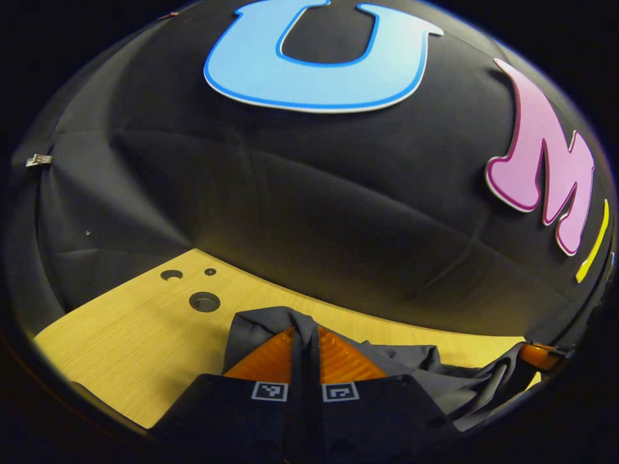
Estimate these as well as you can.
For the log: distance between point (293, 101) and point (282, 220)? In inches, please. They're about 7.1 inches apart.
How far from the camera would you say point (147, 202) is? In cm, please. Roughly 36.4 centimeters.
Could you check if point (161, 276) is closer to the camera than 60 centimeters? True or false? True
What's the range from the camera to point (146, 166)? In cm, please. It's 30.6 centimeters away.
